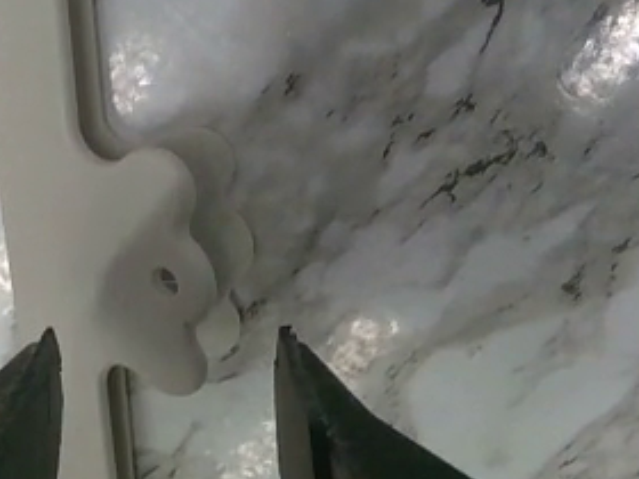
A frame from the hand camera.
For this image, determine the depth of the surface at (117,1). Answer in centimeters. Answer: 15.5cm
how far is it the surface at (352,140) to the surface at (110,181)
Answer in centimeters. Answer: 4.3cm
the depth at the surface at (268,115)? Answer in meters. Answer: 0.160m
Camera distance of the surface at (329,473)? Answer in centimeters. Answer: 9.4cm
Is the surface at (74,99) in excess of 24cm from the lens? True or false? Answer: false
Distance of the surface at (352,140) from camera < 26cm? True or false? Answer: true
